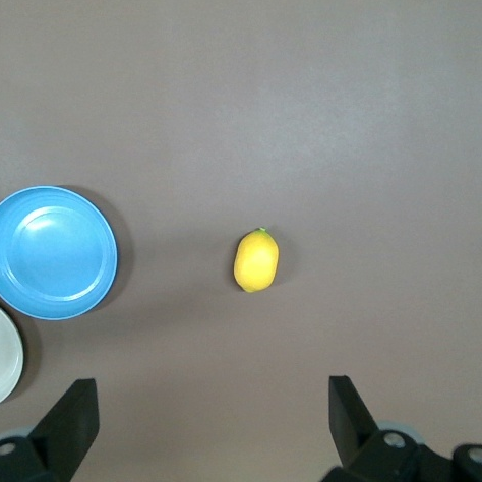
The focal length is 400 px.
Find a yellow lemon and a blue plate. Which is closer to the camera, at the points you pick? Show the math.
Yellow lemon: at (256, 255), depth: about 52.4 cm
Blue plate: at (49, 252), depth: about 58.1 cm
Compare the depths: 52.4 < 58.1
Closer to the camera: yellow lemon
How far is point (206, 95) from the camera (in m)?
0.558
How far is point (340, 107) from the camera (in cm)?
55.9
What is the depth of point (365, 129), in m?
0.563
